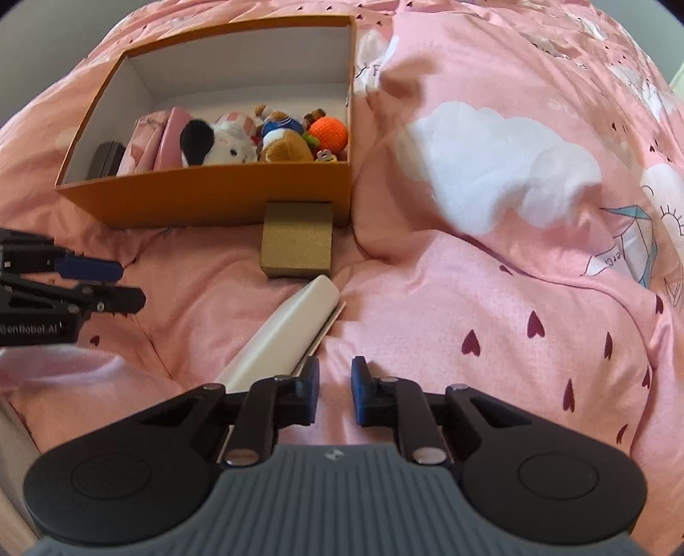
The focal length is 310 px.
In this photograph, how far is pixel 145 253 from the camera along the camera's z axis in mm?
316

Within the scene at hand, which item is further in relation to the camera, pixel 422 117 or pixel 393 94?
pixel 393 94

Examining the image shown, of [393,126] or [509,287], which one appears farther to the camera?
[393,126]

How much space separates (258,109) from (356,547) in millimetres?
361

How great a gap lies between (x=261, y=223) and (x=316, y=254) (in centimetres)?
8.7

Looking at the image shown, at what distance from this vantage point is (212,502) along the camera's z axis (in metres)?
0.042

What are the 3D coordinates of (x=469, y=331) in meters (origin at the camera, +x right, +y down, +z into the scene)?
(0.066, 0.021, 0.149)

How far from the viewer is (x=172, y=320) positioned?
0.954 feet

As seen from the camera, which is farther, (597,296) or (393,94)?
(393,94)

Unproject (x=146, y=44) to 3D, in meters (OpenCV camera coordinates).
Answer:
(-0.235, -0.304, 0.258)

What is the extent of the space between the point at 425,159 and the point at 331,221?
0.091 metres

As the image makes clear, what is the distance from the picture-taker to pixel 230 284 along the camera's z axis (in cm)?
28.2

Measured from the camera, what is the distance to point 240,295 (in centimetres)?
27.7

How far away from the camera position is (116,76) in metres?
0.262

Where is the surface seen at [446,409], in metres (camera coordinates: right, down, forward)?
(0.031, 0.034, 0.084)

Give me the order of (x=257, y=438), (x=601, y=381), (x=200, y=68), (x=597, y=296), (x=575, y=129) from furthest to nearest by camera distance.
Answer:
1. (x=200, y=68)
2. (x=575, y=129)
3. (x=597, y=296)
4. (x=601, y=381)
5. (x=257, y=438)

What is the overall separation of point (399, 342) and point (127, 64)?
0.455m

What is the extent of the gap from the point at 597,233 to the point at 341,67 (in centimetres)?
33.6

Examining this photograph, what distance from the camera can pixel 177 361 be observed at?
27.7 centimetres

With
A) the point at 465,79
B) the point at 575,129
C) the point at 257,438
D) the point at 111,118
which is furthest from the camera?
the point at 111,118

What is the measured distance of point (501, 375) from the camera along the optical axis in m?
0.128

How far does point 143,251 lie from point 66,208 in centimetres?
12.6

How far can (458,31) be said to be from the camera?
0.260 meters
